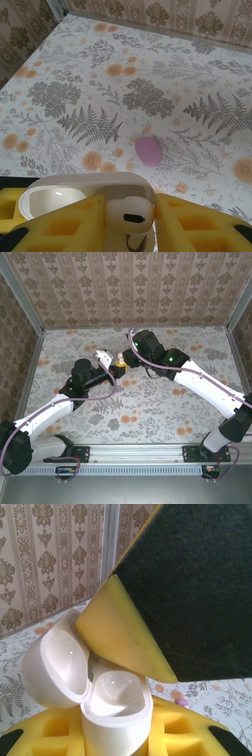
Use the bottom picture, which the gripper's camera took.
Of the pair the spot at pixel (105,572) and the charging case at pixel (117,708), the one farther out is the spot at pixel (105,572).
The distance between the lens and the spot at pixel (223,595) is 46 mm.
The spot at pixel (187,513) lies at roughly 40 mm from the camera.
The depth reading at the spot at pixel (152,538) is 43 mm.
